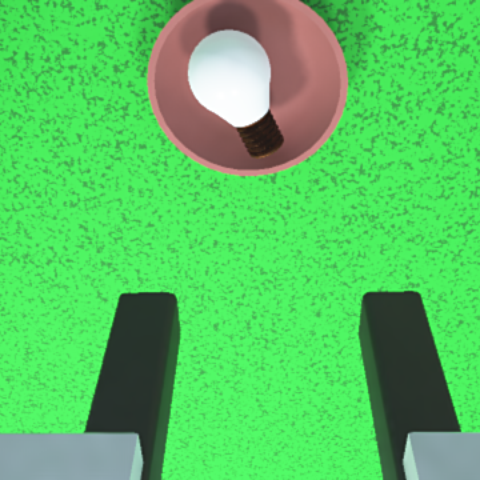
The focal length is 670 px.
- which closer to fingertip, the bulb at 236,87 or the bowl at 294,83
Options: the bowl | the bulb
- the bulb
- Give the distance from the end effector fingertips to the point at 302,398.
Options: 12.3 inches | 6.6 inches | 42.2 inches | 22.8 inches
- 12.3 inches
- Give me the fingertip distance to the point at 394,286.
Options: 5.2 inches | 10.0 inches
- 10.0 inches
